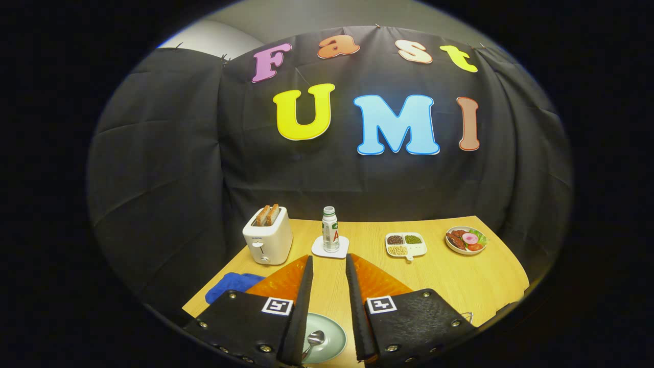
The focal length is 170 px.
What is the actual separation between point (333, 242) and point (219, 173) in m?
0.715

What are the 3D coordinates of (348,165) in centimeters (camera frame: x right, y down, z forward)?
(7.1, -11.5, 65.2)

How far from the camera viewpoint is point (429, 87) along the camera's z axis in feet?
1.498

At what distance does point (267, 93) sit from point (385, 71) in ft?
1.723

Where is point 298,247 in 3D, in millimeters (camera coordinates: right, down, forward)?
(-118, 243, 585)

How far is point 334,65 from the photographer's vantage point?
0.505 meters

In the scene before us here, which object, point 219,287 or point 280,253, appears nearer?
point 219,287

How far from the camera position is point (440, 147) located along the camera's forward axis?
546 mm

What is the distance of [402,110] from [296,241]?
2.341ft

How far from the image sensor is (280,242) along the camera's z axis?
0.481 meters

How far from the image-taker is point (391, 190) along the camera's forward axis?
656 millimetres

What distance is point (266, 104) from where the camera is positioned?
62.3 cm

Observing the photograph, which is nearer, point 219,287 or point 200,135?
point 219,287

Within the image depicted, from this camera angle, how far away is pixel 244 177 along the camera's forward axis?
0.768 metres

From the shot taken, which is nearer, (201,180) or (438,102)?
(438,102)

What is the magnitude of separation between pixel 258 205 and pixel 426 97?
96.5 cm

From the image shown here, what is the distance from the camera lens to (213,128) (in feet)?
2.220

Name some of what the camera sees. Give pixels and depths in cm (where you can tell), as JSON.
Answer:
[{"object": "blue cloth", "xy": [230, 285], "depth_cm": 29.9}, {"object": "pale green plate", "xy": [332, 335]}, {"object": "white toaster", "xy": [267, 237], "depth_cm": 44.0}, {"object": "cutlery holder", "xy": [466, 317]}, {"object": "small bottle", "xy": [330, 230], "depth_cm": 53.3}]
